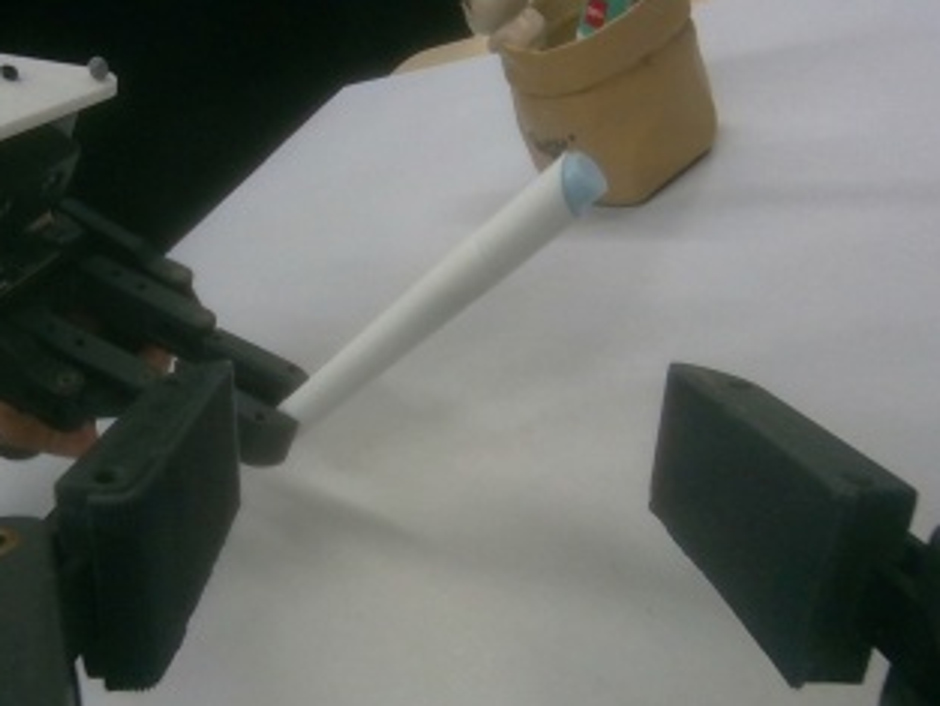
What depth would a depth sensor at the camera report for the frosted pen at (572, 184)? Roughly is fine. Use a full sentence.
By my estimate, the frosted pen at (572, 184) is 13 centimeters from the camera.
